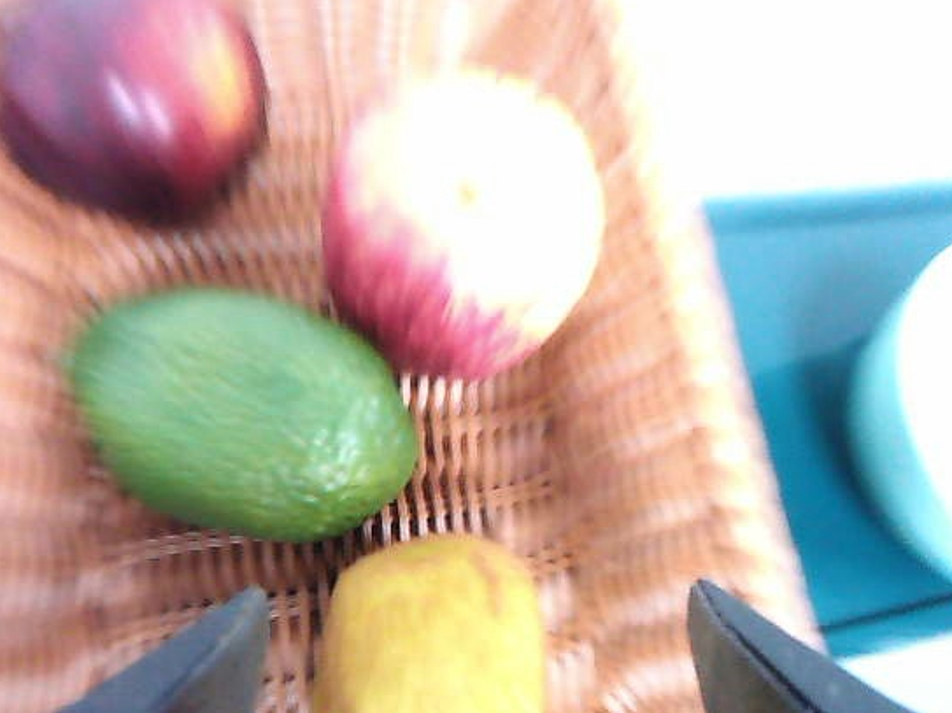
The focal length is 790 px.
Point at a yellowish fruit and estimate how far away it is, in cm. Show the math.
Position in the image: (428, 680)
Edge pixels: (314, 684), (546, 684)
Apparent span = 546 - 314 = 232 px
Actual span: about 5.3 cm
Distance from the camera = focal length * actual span / apparent span = 790 * 5.3 / 232 = 18.0 cm
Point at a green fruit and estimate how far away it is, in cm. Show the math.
Position in the image: (242, 417)
Edge pixels: (65, 377), (416, 447)
Apparent span = sqrt((416 - 65)^2 + (447 - 377)^2) = 358 px
Actual span: about 8.5 cm
Distance from the camera = focal length * actual span / apparent span = 790 * 8.5 / 358 = 18.8 cm
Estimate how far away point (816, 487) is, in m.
0.270
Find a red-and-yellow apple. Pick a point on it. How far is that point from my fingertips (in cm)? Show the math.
Where the fingertips would meet: at (487, 607), depth: about 12.3 cm
Red-and-yellow apple: at (460, 225), depth: about 18.3 cm
Forward = object depth - fingertip depth = 18.3 - 12.3 = 6.0 cm
Right of the fingertips: about -0.6 cm
Down from the fingertips: about -7.4 cm
Straight-line distance = sqrt(forward^2 + right^2 + down^2) = sqrt(6.0^2 + (-0.6)^2 + (-7.4)^2) = 9.5 cm
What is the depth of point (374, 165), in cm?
18.4
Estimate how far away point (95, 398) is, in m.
0.183
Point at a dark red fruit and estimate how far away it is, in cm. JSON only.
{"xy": [127, 100], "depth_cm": 18.8}
